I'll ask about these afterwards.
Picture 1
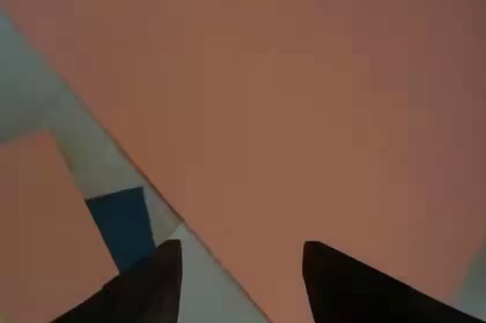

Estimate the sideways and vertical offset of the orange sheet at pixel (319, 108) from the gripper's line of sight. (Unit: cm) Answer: Move the gripper 4.4 cm to the right and 3.2 cm up.
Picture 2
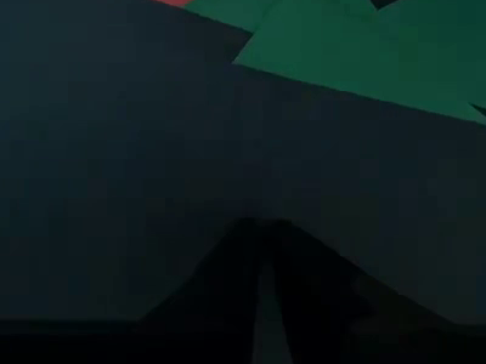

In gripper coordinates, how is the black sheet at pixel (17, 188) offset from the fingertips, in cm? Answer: 6.7 cm to the left, 1.3 cm up and 0.2 cm forward in the gripper frame.
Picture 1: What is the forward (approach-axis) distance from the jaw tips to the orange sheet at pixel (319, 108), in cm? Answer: 8.6 cm forward.
